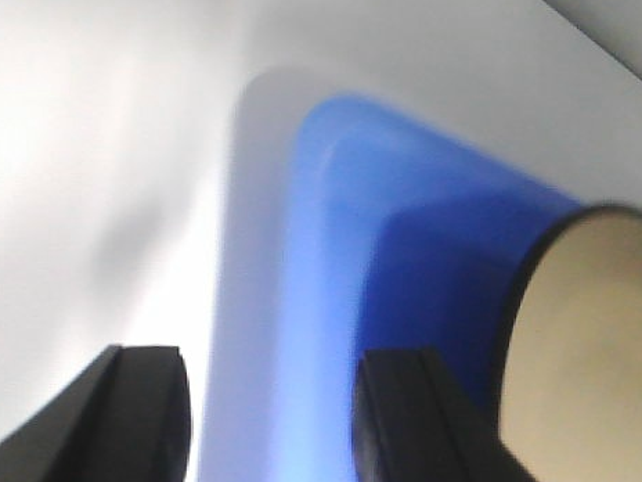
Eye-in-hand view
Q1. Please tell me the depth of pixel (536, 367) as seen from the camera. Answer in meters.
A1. 0.266 meters

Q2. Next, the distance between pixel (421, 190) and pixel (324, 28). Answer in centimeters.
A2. 8.1 centimeters

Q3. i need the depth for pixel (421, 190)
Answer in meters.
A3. 0.292 meters

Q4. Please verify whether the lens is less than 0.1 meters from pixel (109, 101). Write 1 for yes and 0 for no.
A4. 0

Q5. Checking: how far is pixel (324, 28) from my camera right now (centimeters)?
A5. 29.1 centimeters

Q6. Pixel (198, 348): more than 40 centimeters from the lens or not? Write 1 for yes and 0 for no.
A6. 0

